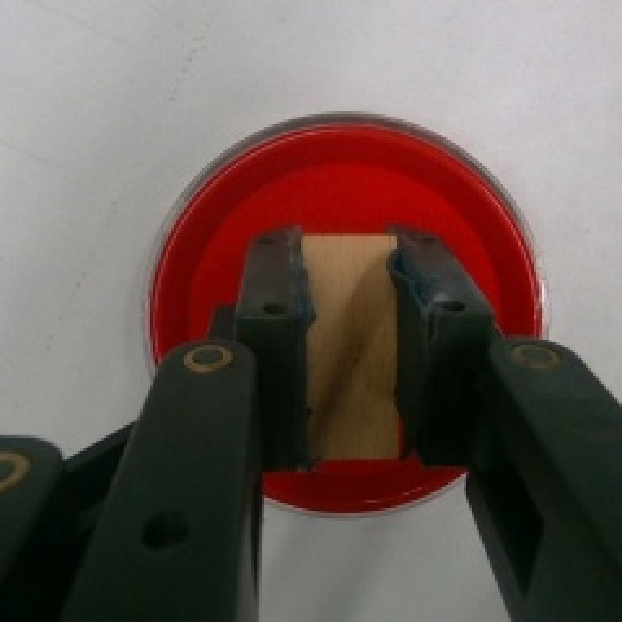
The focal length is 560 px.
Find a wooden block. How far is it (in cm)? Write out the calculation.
Location: (353, 351)
Endpoints: (349, 233), (355, 458)
Size in the image = √((355 - 349)² + (458 - 233)²) = 225 px
Physical size ≈ 3.7 cm
Distance = focal length × physical size / size in the image = 560 × 3.7 / 225 = 9.2 cm
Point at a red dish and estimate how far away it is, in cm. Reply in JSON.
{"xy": [348, 174], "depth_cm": 10.7}
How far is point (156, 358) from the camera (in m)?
0.109
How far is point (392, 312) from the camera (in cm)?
8.9
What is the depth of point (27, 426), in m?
0.127
